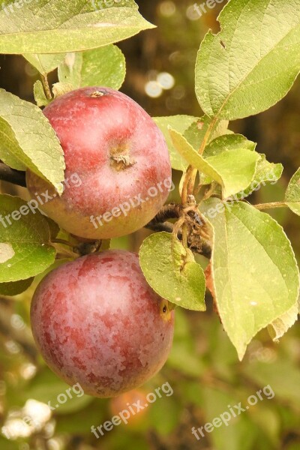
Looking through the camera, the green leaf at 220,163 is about 0.41m away.
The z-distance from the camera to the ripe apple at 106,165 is 0.43m.
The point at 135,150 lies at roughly 0.43m from the camera.
